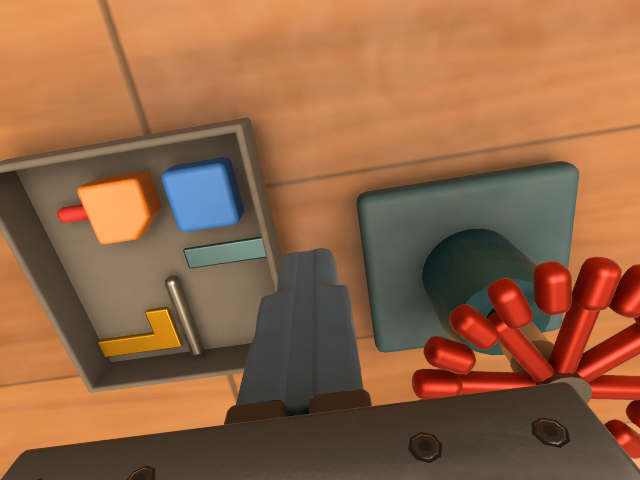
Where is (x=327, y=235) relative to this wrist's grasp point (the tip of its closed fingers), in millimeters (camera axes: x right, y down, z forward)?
(8, -19, 87)

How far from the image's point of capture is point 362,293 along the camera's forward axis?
257mm

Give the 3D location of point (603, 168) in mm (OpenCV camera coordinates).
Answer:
(166, -42, 223)

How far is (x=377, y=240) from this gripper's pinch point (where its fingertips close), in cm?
7.4

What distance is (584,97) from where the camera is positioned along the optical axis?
8.14 inches

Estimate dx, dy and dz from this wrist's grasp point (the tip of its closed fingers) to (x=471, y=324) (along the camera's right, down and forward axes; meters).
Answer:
(0.053, 0.011, -0.027)

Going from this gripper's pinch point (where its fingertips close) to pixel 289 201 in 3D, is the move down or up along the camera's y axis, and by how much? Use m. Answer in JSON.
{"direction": "up", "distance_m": 0.040}

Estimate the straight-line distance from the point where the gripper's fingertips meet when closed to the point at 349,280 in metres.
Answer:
0.103

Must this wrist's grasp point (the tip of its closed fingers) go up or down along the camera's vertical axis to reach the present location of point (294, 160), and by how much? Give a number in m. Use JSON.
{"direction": "up", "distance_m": 0.062}

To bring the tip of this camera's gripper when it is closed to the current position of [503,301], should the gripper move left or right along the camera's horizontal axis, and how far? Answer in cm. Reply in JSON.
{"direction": "right", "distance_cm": 6.2}

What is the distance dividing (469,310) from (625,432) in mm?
90

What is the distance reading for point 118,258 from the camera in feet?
0.775

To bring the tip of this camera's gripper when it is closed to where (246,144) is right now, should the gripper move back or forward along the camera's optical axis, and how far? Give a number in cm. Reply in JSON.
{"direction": "forward", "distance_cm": 3.3}

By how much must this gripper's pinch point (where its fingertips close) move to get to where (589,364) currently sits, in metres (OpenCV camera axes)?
(0.100, 0.028, -0.016)

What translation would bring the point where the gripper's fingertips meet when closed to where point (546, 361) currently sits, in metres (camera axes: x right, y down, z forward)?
(0.084, 0.027, -0.016)

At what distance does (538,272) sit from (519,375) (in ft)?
0.148

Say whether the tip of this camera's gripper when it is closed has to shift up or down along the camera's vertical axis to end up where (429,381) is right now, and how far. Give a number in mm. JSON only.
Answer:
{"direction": "down", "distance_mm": 35}

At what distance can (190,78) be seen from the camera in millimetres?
202

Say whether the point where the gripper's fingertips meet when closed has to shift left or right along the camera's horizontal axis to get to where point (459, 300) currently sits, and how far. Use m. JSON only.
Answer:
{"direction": "right", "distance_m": 0.069}

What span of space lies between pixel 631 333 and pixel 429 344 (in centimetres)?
7.1
